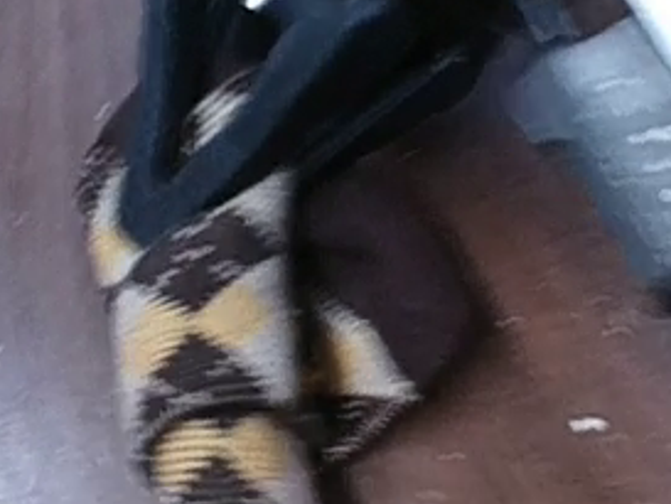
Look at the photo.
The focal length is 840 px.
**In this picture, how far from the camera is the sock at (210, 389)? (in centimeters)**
Its depth is about 14.4 centimeters.

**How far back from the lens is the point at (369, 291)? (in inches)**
The camera is 6.8 inches from the point at (369, 291).

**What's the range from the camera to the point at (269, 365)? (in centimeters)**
Approximately 14.8 centimeters.

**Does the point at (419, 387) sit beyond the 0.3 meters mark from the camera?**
no

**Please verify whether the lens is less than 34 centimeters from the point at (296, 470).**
yes

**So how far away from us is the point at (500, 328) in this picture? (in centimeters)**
18.0 centimeters from the camera.

